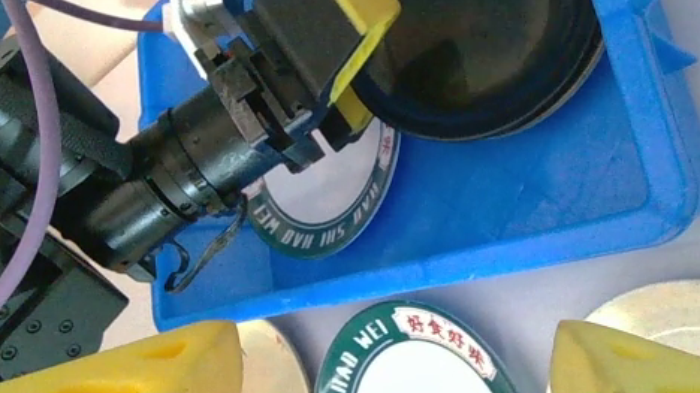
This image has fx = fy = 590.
sideways alignment to the green-rimmed plate at <340, 208>: 37 mm to the left
